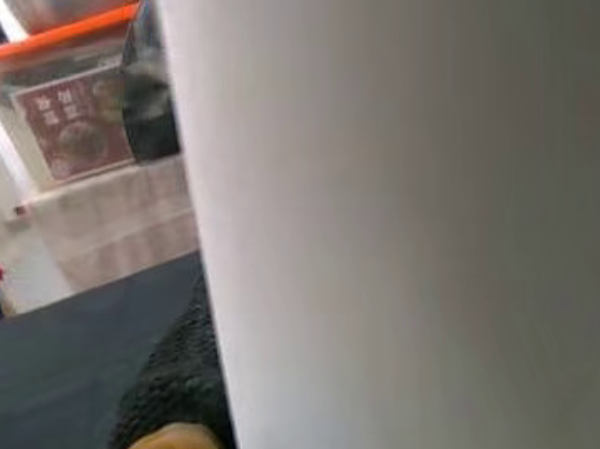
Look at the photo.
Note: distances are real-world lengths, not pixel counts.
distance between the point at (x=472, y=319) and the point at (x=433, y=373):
0.6 centimetres
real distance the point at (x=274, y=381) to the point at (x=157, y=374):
1.8 centimetres
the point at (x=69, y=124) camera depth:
110.7 centimetres
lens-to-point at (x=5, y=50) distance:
107.5 centimetres
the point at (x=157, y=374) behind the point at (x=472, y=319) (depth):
2.4 centimetres
